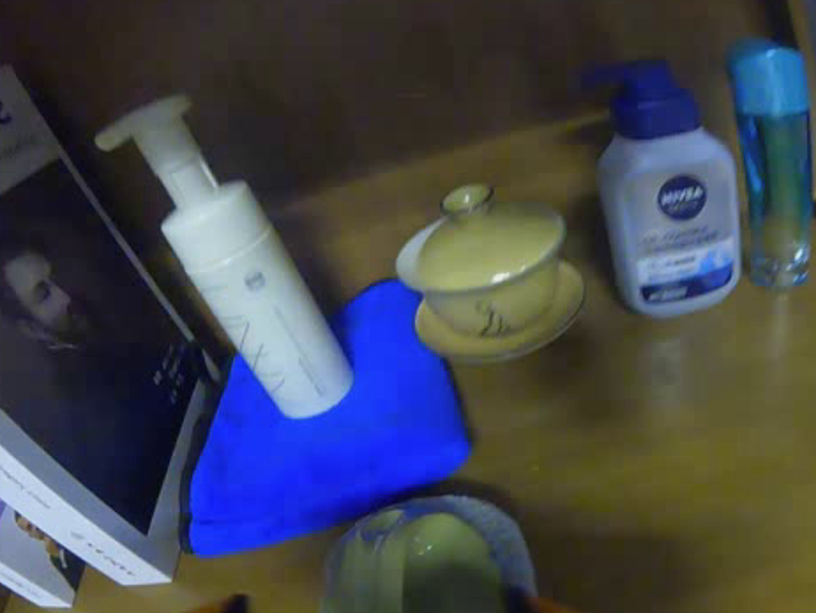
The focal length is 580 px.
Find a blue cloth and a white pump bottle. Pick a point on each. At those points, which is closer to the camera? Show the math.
Blue cloth: at (294, 474), depth: about 24.2 cm
White pump bottle: at (223, 239), depth: about 22.0 cm
Compare the depths: 22.0 < 24.2
Closer to the camera: white pump bottle
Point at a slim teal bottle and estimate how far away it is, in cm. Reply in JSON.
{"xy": [765, 68], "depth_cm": 15.5}
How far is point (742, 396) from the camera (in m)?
0.208
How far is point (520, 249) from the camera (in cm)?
23.5
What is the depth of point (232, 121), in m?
0.273
